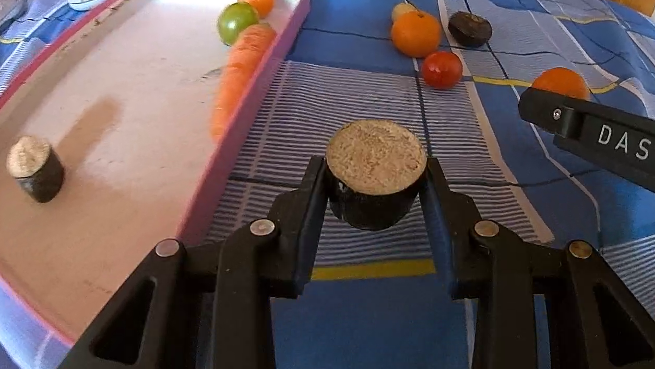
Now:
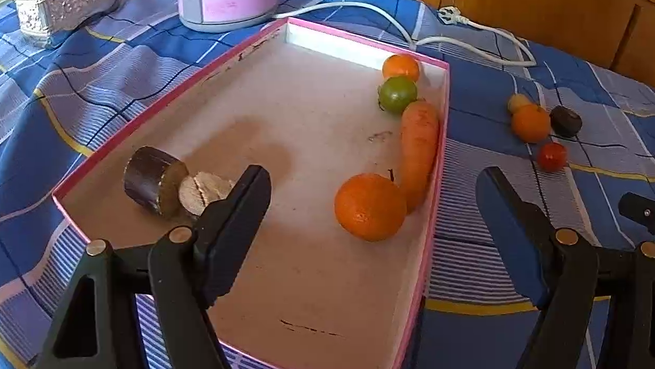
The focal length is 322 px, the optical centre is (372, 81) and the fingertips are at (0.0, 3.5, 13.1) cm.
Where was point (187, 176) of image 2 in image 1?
[15, 144]
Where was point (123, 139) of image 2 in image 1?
out of view
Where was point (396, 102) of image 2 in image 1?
[235, 31]
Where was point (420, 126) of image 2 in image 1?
[241, 50]
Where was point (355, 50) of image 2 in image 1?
out of view
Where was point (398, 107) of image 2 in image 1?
[237, 37]
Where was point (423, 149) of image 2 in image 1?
[235, 75]
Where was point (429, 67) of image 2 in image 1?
out of view
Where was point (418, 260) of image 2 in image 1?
[185, 207]
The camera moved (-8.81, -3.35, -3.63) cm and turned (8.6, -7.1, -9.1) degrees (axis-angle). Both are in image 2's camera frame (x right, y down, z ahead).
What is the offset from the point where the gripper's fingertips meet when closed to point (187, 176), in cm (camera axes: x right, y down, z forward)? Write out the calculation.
Match in image 1: (15, 144)
Lens distortion: too large to triangulate
Depth by eye ≈ 14.5 cm
Right of the camera ≈ -9.8 cm
Down from the camera ≈ 5.0 cm
From the fingertips = (right, down, depth) − fingertips = (-9.8, 5.0, 14.5) − (0.0, 3.5, 13.1) = (-9.8, 1.5, 1.4) cm
Between the fingers? no
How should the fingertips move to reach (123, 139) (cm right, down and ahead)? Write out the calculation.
Match in image 1: out of view, so can't triangulate
Depth by eye ≈ 15.4 cm
Right of the camera ≈ -15.5 cm
Down from the camera ≈ 3.6 cm
From the fingertips = (right, down, depth) − fingertips = (-15.5, 3.6, 15.4) − (0.0, 3.5, 13.1) = (-15.5, 0.1, 2.3) cm
Between the fingers? no
